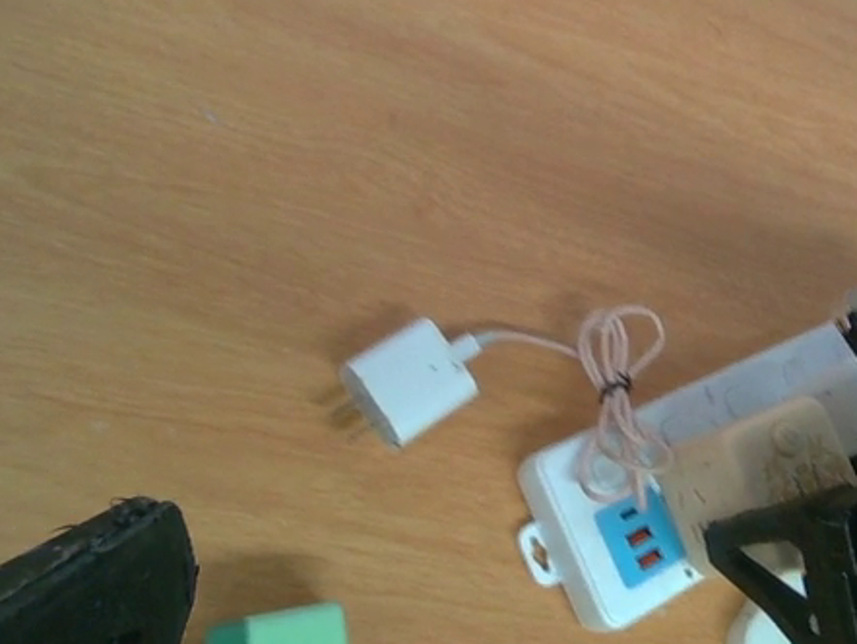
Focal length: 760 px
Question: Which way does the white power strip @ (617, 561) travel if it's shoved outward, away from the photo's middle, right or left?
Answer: Right.

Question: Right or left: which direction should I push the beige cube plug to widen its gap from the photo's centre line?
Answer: Right.

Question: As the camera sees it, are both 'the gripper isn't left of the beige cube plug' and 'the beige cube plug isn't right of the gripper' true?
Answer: No.

